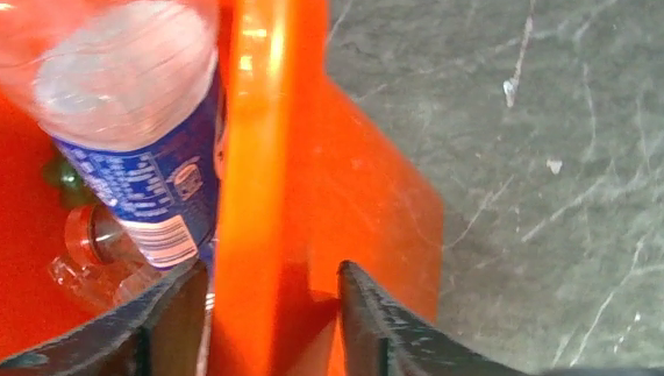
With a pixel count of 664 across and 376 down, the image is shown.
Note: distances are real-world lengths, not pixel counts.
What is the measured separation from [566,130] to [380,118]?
0.166 metres

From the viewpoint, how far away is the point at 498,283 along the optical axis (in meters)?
0.451

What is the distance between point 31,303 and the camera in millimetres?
329

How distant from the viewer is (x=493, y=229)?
45.8 cm

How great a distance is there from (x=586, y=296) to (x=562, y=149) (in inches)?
4.89

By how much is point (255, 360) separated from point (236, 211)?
0.114ft

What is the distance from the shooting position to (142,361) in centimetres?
8.2

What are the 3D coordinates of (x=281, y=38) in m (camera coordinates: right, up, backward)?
(-0.012, 0.035, -0.118)

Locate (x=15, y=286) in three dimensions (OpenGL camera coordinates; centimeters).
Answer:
(-21.6, -6.7, -32.2)

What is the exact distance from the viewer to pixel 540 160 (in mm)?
451

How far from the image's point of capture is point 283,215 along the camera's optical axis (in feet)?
0.381

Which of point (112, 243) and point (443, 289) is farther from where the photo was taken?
point (443, 289)

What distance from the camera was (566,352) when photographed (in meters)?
0.425

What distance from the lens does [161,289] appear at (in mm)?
110

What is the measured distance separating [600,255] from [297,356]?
1.241 feet

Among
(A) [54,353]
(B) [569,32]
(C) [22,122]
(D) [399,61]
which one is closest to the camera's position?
(A) [54,353]

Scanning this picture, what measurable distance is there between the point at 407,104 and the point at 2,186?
355 millimetres

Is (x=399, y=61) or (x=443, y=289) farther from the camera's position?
(x=399, y=61)

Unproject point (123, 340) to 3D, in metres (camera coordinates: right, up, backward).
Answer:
(-0.035, -0.026, -0.081)

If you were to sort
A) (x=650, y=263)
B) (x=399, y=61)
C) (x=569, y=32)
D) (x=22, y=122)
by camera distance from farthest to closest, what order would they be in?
(x=399, y=61) → (x=569, y=32) → (x=650, y=263) → (x=22, y=122)

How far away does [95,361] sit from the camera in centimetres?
7.0

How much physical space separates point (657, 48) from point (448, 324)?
0.286 metres

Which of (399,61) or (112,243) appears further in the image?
(399,61)
